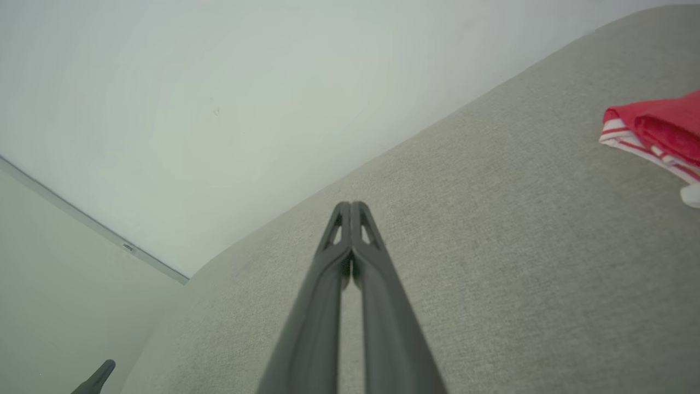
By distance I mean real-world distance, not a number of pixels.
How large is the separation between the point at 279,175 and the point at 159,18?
42.9 cm

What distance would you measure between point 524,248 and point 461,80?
1.554 feet

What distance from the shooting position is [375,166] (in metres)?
0.47

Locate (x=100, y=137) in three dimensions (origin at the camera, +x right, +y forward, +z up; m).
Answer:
(-0.697, 0.726, 0.160)

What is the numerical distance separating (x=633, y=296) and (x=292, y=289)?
321 millimetres

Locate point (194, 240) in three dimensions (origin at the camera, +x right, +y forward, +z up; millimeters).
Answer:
(-553, 949, -165)

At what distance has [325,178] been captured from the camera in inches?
29.12

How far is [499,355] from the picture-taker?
0.555 feet

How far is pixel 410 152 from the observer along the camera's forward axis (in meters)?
0.42

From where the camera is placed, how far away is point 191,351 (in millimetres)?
412

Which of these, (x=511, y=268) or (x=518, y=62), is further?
(x=518, y=62)

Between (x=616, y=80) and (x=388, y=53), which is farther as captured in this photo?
(x=388, y=53)

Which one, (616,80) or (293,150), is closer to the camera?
(616,80)

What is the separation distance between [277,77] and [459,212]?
50.9cm

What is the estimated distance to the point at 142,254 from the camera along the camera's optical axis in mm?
1037

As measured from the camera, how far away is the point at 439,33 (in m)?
0.52

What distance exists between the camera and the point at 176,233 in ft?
3.07
